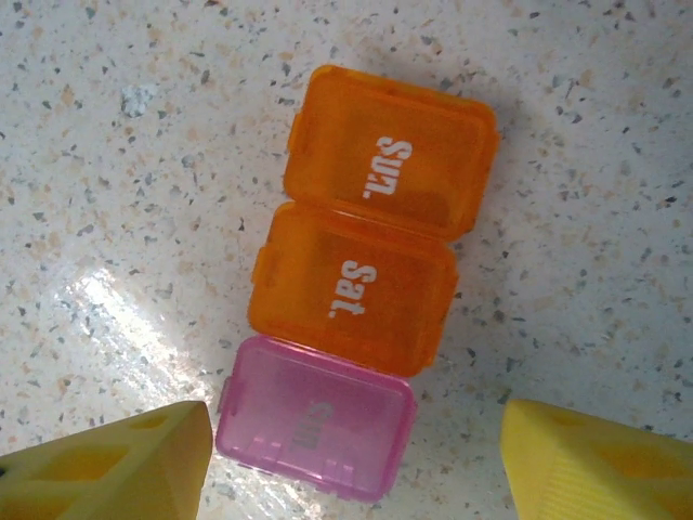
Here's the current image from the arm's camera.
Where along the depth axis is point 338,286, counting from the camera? The camera is separated from point 338,286 by 8.7 cm.
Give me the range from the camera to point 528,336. Point 528,336 sits 10.8 cm from the camera.
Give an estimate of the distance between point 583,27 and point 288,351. Measured in 3D, the distance from point 583,27 to point 288,351 is 10.5 cm.
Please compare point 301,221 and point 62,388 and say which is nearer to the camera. Between point 301,221 and point 62,388, the lens is nearest to point 301,221.
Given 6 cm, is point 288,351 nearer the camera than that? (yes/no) no
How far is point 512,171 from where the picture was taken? By my estimate, point 512,171 is 10.6 cm from the camera.
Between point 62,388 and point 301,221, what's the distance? A string stretched from point 62,388 to point 301,221 would measure 8.7 cm.
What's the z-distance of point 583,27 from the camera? Point 583,27 lies at roughly 10.3 cm from the camera.
